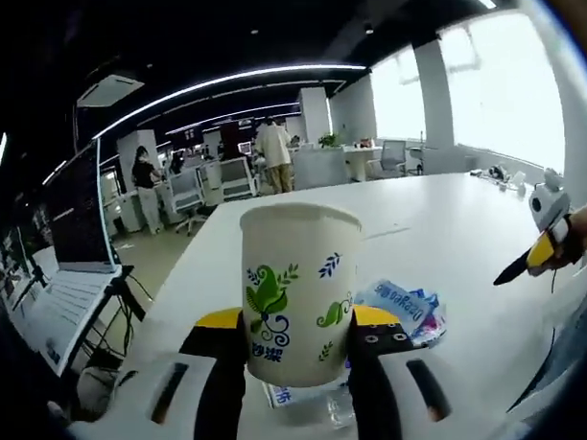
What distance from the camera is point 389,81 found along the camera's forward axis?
296.1cm

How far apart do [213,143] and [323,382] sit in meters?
6.319

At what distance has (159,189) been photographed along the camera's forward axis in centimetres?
288.3

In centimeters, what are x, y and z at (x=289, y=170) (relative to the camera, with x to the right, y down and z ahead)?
(-6.2, -70.1, 279.4)

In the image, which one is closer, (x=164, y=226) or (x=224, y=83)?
(x=164, y=226)

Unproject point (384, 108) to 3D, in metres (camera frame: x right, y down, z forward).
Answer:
(1.896, -2.344, 3.494)

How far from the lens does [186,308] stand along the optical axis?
0.373m

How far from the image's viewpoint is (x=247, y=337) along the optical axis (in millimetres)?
85

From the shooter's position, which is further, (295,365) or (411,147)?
(411,147)

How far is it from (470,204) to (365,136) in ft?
15.110

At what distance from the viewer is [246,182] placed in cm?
259.1

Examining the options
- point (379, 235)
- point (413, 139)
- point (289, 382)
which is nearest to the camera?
point (289, 382)

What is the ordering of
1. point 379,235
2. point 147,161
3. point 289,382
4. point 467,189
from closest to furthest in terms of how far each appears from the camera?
1. point 289,382
2. point 379,235
3. point 467,189
4. point 147,161

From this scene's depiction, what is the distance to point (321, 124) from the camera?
5503 millimetres

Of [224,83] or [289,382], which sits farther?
[224,83]

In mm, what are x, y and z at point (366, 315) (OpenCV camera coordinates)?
(37, 49, 91)

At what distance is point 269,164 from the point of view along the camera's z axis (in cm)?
270.4

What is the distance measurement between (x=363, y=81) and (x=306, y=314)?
536.5 centimetres

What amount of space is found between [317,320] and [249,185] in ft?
8.682

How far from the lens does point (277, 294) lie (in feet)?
0.258

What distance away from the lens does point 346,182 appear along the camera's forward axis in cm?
167.3

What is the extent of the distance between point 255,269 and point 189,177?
9.862 feet

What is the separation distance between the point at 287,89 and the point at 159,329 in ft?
20.895
